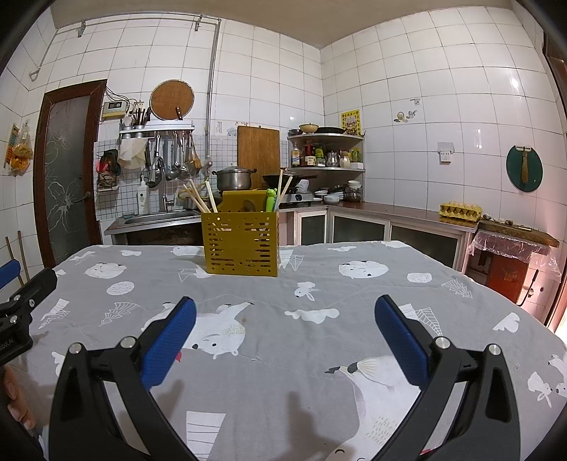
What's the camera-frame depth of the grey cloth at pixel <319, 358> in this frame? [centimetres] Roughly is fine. About 21 centimeters from the camera.
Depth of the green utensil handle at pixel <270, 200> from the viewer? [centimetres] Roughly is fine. That's 46 centimeters.
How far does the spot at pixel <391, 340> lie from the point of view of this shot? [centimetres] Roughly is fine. It's 8 centimeters away.
